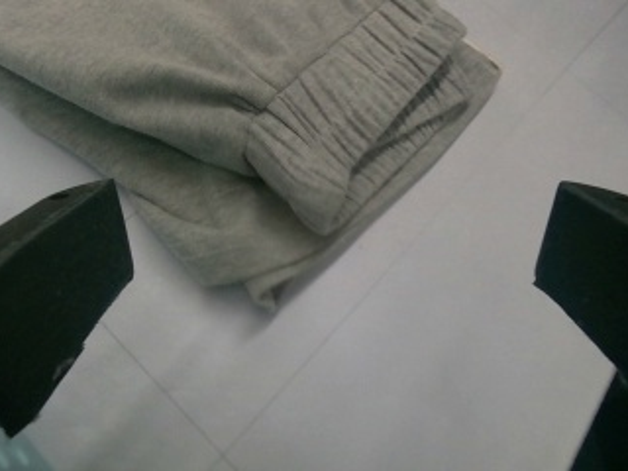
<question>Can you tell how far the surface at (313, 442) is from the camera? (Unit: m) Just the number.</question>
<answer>0.156</answer>
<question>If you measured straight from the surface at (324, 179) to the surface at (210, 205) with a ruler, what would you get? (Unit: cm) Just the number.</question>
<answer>4.7</answer>
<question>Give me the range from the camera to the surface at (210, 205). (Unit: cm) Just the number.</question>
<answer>16.7</answer>
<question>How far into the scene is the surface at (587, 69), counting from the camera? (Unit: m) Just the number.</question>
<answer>0.286</answer>
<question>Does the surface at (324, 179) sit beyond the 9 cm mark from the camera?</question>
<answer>yes</answer>
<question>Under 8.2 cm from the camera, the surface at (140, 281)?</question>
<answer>no</answer>
